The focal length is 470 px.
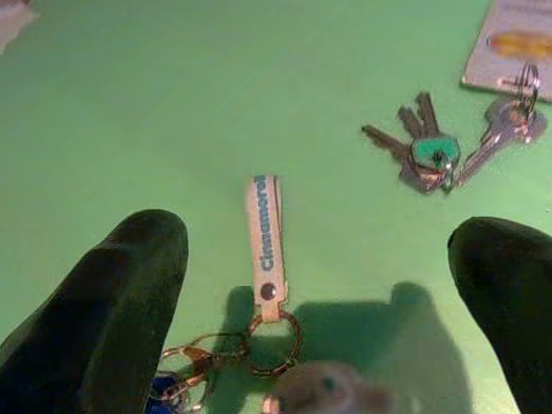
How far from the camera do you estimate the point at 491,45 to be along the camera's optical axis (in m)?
0.251

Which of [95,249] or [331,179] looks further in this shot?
[331,179]

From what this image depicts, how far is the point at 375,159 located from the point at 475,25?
10.7 centimetres

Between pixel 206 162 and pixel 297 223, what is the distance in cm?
7.1

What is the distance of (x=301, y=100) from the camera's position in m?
0.273

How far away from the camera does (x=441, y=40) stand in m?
0.265

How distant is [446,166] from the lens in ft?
0.731

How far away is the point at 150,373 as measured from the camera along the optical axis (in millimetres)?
83

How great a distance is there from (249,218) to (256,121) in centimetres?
6.9

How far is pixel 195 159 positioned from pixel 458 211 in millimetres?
147

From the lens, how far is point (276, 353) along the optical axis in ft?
0.673

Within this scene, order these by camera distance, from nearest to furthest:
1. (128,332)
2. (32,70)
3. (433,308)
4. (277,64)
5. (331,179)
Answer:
1. (128,332)
2. (433,308)
3. (331,179)
4. (277,64)
5. (32,70)

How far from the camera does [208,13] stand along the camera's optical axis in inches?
13.75

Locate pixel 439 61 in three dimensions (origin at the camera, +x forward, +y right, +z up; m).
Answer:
(0.257, 0.092, 0.082)

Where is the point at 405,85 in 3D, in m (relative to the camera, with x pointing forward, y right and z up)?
(0.256, 0.072, 0.067)

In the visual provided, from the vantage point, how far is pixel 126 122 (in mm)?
310

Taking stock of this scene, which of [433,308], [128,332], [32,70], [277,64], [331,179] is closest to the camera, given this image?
[128,332]

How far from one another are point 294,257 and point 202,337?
0.056 meters

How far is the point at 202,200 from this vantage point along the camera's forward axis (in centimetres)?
25.6

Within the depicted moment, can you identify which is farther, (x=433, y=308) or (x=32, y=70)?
(x=32, y=70)

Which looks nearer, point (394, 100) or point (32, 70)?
point (394, 100)

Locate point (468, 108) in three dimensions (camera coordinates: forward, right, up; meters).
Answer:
(0.236, 0.099, 0.050)

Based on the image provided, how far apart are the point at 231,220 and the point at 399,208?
8.5 centimetres
